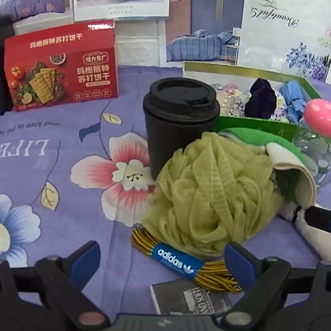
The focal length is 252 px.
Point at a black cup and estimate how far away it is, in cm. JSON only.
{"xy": [180, 122], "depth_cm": 24.1}
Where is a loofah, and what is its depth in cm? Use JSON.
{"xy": [209, 193], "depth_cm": 18.5}
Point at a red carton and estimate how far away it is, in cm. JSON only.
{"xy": [61, 69], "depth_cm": 41.3}
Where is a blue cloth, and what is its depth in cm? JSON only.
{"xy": [295, 101], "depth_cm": 43.6}
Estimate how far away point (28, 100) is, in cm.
44.1
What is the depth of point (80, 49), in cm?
39.8
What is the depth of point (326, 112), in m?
0.255
